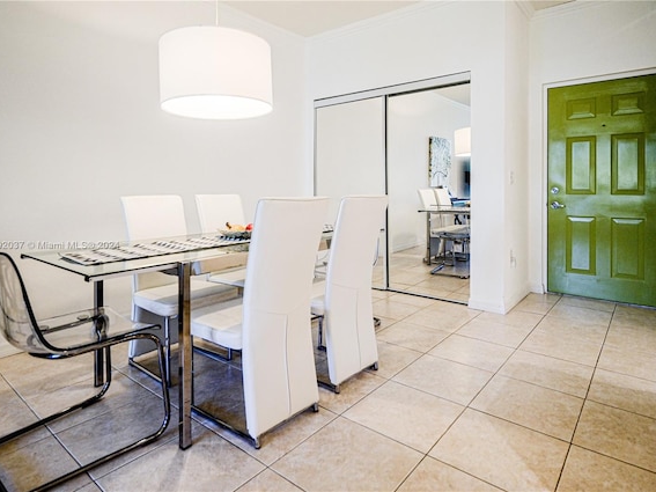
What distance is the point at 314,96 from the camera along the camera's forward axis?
466cm

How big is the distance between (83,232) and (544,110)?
4040 mm

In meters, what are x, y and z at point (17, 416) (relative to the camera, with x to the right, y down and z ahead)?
(-1.44, 0.79, 1.99)

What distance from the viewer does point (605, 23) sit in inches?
136

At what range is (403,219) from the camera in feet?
15.5

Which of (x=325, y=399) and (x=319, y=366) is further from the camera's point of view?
(x=319, y=366)

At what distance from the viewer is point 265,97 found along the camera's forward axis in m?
2.25

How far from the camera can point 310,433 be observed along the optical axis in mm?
1772

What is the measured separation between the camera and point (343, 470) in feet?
5.02

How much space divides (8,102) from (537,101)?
4.17 meters

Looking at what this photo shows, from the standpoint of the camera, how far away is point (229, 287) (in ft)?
8.14

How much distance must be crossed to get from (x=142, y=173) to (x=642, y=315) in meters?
4.14

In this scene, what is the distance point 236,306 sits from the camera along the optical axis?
2.06m

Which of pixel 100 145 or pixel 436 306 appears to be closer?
pixel 100 145

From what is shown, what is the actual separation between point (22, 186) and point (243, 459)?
2.30m

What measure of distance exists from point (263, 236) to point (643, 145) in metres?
3.49

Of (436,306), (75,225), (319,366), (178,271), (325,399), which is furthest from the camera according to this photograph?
(436,306)

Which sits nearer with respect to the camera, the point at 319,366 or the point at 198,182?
the point at 319,366

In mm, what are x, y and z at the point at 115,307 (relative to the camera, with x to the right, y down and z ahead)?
(-1613, 466, 3228)

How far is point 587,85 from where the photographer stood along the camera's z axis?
11.9 feet

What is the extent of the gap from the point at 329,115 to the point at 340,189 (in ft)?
2.71

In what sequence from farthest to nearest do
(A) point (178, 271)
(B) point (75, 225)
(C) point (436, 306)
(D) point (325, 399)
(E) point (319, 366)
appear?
(C) point (436, 306)
(B) point (75, 225)
(E) point (319, 366)
(D) point (325, 399)
(A) point (178, 271)

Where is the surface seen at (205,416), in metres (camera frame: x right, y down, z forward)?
(-0.56, 0.77, 1.92)
